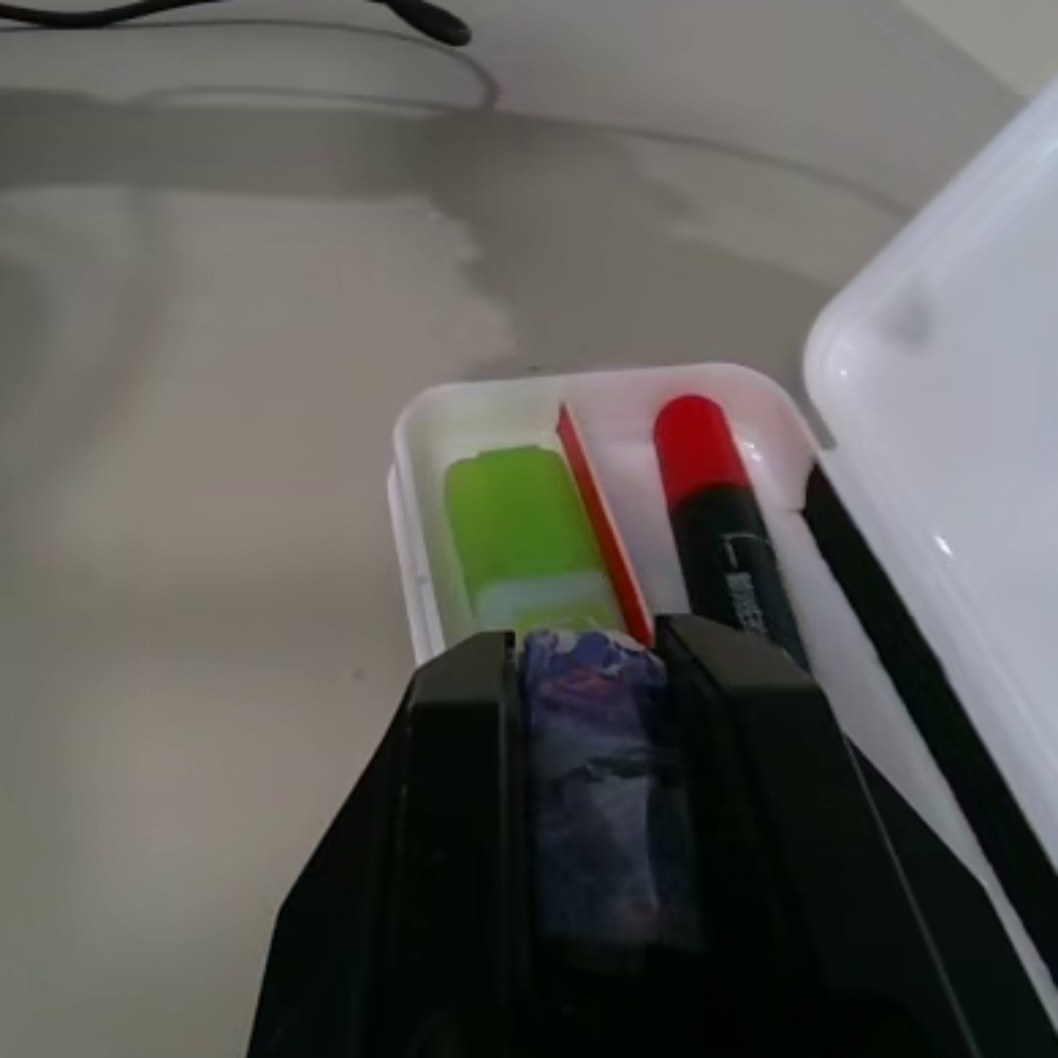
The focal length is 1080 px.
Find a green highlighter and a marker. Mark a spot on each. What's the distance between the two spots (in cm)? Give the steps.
Green highlighter: at (519, 519), depth ≈ 20.4 cm
Marker: at (736, 587), depth ≈ 19.1 cm
Difference in the image plane ≈ 4.0 cm
Depth difference = 20.4 − 19.1 = 1.3 cm
Straight-line distance = √(difference in the image plane² + depth difference²) = √(4.0² + 1.3²) = 4.2 cm
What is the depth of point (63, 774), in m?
0.184
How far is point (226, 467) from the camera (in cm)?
23.8
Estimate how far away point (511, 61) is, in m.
0.392
